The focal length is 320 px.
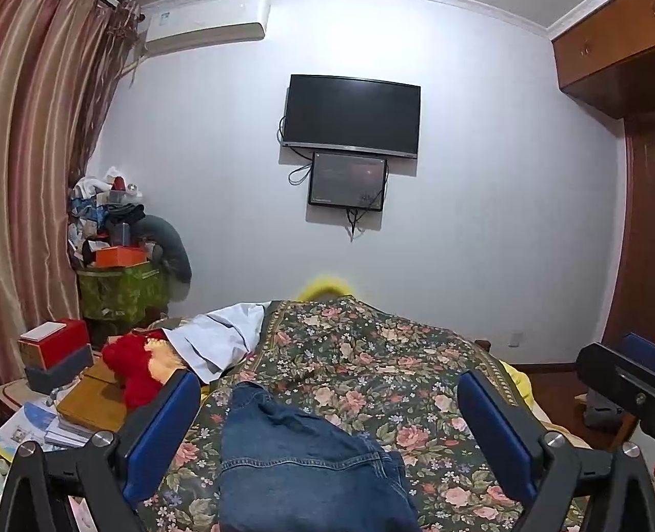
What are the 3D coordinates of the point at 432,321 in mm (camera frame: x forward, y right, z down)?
(1845, 645, 339)

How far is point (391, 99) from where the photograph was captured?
1.572 m

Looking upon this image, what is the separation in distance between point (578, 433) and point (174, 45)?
11.326ft

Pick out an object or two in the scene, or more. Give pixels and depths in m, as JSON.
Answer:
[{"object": "floral bedspread", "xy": [430, 389], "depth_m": 0.645}]

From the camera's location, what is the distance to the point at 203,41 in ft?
5.195

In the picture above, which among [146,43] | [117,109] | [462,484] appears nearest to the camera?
[462,484]

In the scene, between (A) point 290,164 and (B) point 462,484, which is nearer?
(B) point 462,484

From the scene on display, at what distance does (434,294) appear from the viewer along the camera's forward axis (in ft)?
5.955

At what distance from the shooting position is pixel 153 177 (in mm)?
1749

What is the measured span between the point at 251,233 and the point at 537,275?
184.6 centimetres

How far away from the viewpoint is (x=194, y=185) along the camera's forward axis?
69.12 inches

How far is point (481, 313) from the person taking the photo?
1821 mm

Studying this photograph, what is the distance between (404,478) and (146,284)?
1642 millimetres

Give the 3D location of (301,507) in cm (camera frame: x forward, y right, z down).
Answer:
(29.2, -3.1, 28.5)

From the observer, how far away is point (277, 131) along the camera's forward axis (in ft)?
5.544

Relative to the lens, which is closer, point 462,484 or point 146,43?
point 462,484

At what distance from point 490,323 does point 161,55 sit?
2897 millimetres

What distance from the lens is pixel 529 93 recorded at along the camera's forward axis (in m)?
1.556
